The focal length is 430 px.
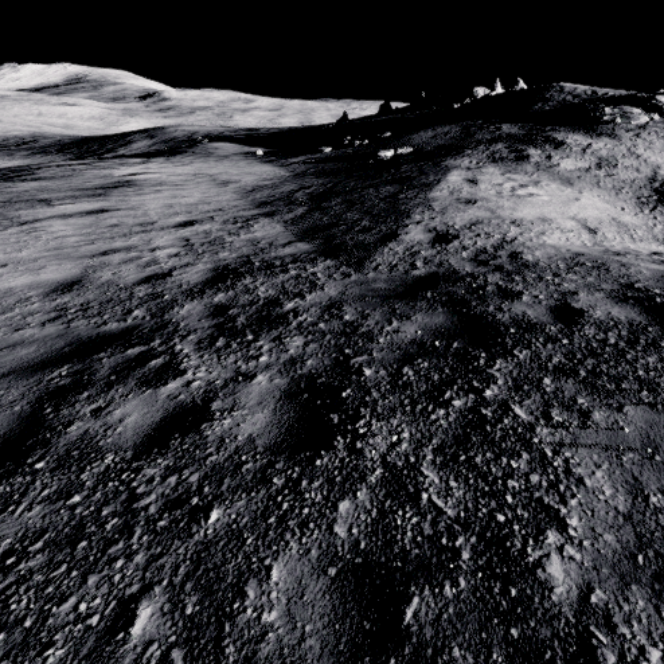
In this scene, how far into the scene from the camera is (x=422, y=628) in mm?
1862

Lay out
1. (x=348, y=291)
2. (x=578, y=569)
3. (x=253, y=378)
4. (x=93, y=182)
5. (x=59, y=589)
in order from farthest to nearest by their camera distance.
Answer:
(x=93, y=182), (x=348, y=291), (x=253, y=378), (x=59, y=589), (x=578, y=569)

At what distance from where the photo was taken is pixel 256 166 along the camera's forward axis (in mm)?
22548

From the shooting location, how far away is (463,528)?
2.28 metres

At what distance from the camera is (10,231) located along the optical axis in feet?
30.6

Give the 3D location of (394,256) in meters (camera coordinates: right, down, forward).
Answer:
(1.09, -1.31, 7.21)

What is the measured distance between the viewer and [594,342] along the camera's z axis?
4014mm

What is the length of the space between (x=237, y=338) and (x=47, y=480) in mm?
2135

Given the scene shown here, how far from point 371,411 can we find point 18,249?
800cm

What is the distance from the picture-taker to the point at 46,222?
10139mm

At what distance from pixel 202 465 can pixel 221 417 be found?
53cm

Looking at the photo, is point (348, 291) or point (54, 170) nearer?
point (348, 291)

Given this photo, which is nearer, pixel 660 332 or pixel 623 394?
pixel 623 394

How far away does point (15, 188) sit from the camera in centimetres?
1375

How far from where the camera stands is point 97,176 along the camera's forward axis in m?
16.7

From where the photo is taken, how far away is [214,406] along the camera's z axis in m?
3.57

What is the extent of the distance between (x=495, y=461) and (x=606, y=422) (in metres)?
0.95

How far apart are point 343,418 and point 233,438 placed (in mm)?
798

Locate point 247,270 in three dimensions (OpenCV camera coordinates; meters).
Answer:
(-1.32, -1.00, 7.00)

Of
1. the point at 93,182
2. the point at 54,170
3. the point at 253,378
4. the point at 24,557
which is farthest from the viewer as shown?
the point at 54,170

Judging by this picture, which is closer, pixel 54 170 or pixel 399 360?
pixel 399 360

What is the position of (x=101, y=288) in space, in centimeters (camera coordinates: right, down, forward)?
(-330, -65, 650)

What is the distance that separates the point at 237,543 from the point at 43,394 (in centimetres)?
255
